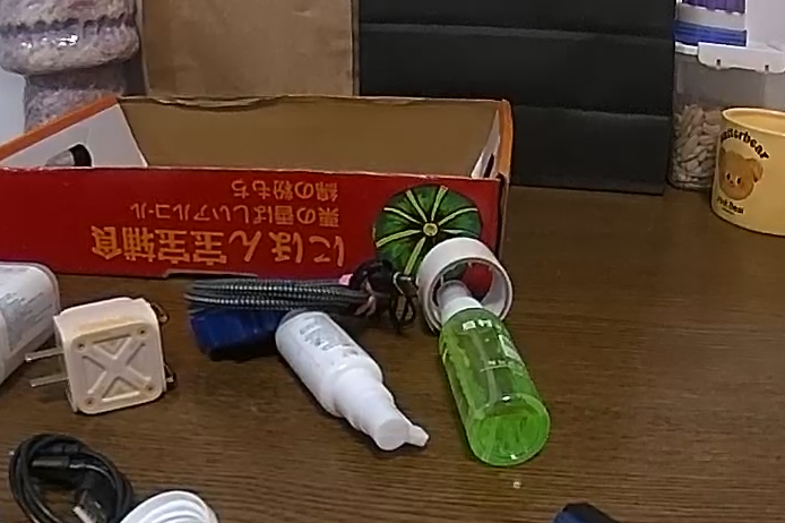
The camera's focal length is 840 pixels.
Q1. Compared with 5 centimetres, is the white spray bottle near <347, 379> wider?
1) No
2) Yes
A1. 1

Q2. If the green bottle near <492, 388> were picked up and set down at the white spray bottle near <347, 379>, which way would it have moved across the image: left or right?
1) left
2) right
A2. 1

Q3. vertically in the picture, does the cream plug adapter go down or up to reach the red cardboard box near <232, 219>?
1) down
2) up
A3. 2

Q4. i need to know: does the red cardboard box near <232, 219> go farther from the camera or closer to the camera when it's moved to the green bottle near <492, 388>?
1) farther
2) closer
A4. 2

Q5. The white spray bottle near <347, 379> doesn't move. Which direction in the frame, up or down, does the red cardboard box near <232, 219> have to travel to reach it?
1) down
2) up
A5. 1

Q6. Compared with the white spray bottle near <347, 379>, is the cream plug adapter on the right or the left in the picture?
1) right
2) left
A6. 2

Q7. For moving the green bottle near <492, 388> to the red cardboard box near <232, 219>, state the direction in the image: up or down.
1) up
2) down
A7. 1

